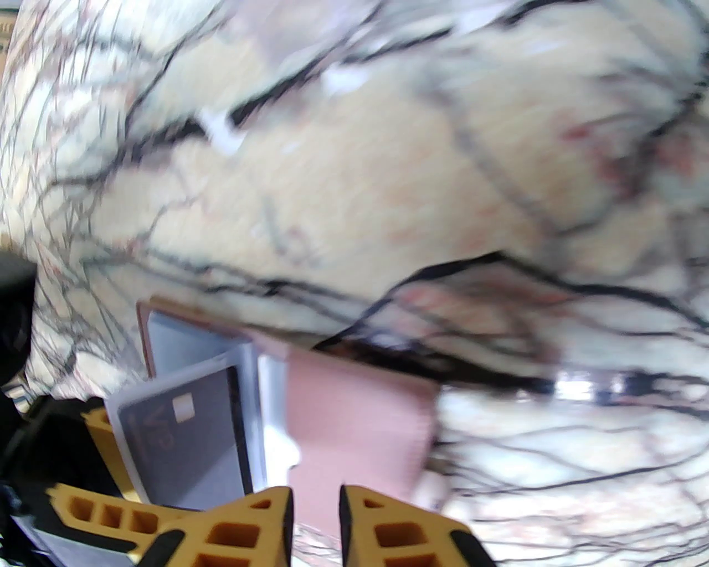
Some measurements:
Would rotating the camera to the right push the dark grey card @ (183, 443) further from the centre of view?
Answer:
yes
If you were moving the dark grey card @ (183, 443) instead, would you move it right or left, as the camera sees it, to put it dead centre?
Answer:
right
